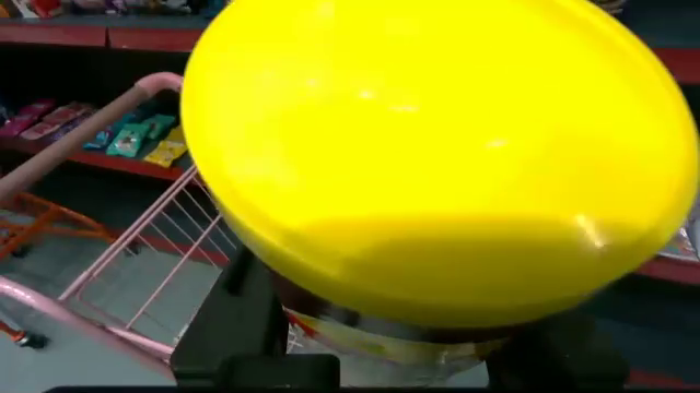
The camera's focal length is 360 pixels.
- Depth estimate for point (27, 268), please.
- Estimated at 150.2cm.
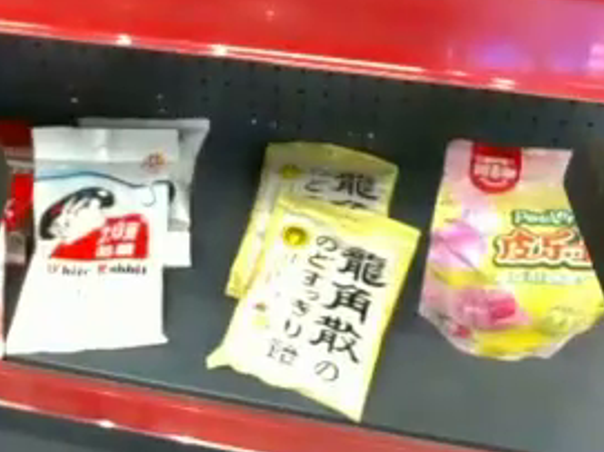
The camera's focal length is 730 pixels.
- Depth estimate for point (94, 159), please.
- Estimated at 67.5cm.
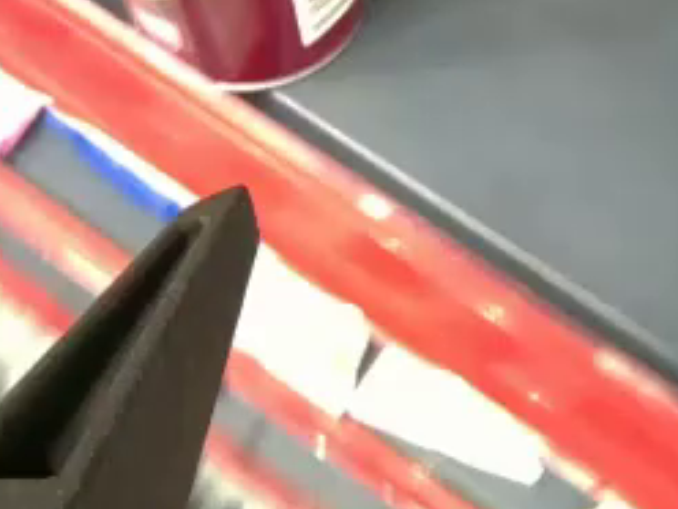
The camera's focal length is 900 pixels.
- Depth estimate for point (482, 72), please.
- Estimated at 24.1cm.
